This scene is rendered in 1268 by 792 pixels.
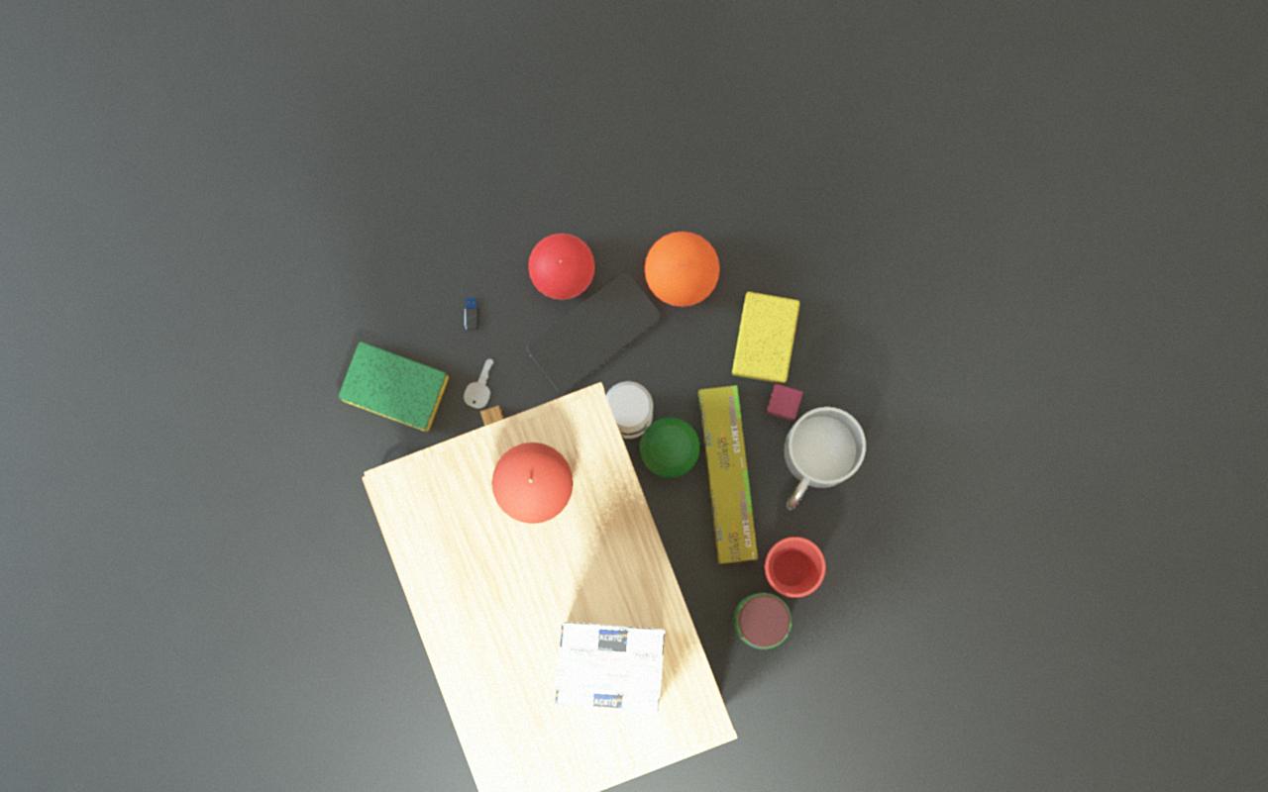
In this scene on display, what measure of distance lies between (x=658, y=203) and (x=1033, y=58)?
0.460 metres

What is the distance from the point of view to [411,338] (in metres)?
2.928

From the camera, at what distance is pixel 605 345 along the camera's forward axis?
9.577 feet

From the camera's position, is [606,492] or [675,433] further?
[675,433]

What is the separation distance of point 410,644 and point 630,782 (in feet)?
0.952

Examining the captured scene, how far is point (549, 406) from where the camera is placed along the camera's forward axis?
91.63 inches

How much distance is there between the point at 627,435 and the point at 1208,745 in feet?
2.416

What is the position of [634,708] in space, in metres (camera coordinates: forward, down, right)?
(2.139, 0.259, 0.000)

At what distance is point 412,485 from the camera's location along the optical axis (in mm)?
2322

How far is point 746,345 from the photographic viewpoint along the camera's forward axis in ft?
9.494

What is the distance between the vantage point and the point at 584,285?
9.474 feet

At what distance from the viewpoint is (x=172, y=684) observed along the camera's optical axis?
2.897 meters

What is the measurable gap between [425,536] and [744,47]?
88.2cm

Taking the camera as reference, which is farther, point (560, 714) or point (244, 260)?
point (244, 260)

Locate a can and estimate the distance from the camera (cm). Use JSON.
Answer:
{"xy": [630, 408], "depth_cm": 278.7}

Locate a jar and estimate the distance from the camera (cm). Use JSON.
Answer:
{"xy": [762, 621], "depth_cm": 279.6}

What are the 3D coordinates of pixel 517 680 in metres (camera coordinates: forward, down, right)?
(2.308, 0.254, -0.104)

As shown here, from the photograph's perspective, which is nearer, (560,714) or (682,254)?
(560,714)

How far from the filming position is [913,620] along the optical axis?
2901mm
